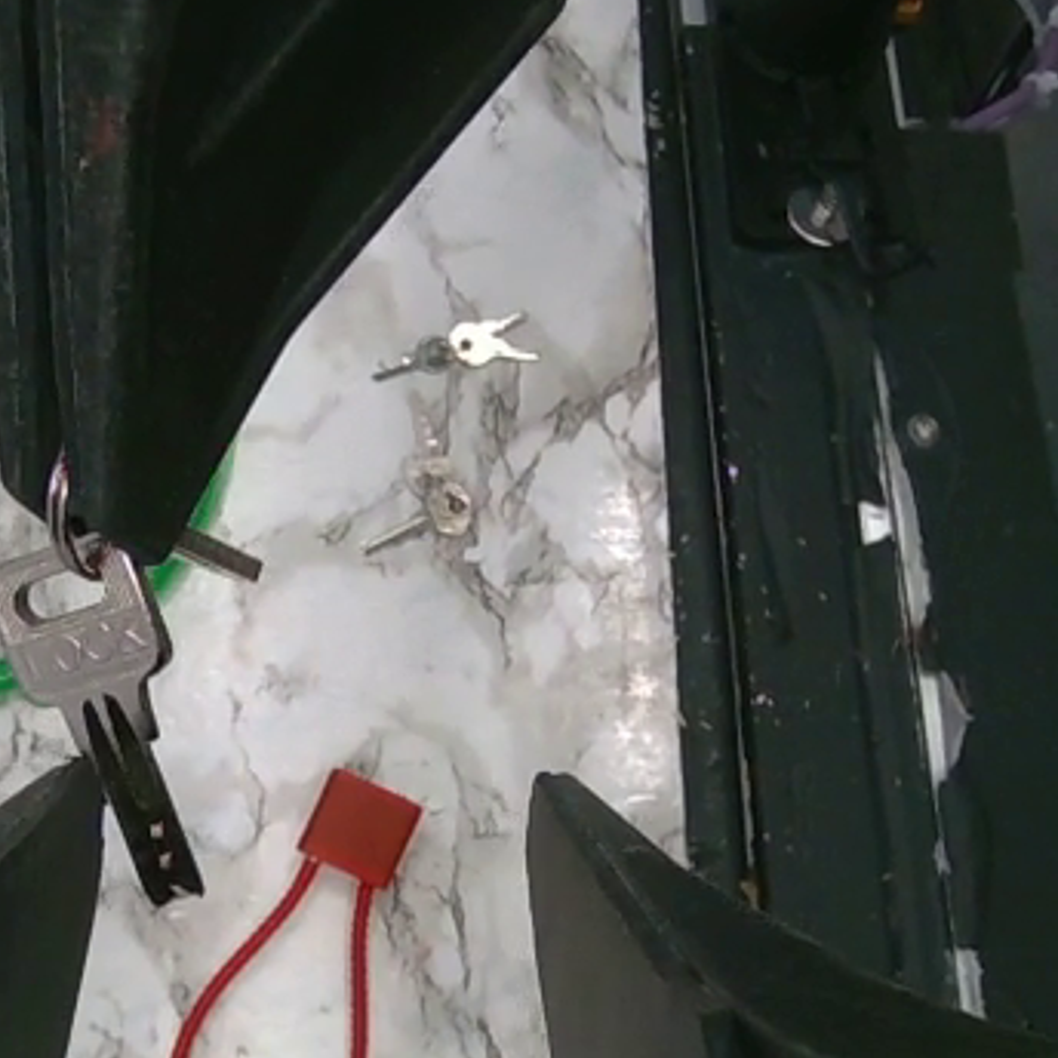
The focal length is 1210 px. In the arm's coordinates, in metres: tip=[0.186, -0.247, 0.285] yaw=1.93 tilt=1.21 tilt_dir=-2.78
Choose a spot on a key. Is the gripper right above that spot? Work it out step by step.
Key: pixel (87, 662)
Going straight down, the gripper lands at: (369, 971)
Gap right in the picture ≈ -0.021 m
Gap up in the picture ≈ 0.009 m
Picture right, in the arm's axes = (cos(yaw), sin(yaw)) = (cos(1.93), sin(1.93)) = (-0.352, 0.936)
Picture up, in the arm's axes = (-sin(yaw), cos(yaw)) = (-0.936, -0.352)
Move = gap right × picture right + gap up × picture up = -0.021 × (-0.352, 0.936) + 0.009 × (-0.936, -0.352) = (-0.001, -0.023) m
Goal = tip + move = (0.186, -0.247) + (-0.001, -0.023) = (0.185, -0.270) m
Distance to move = √((-0.001)² + (-0.023)²) = 0.023 m
Lined up (within 0.02 m)? 0.023 ≥ 0.02, so no
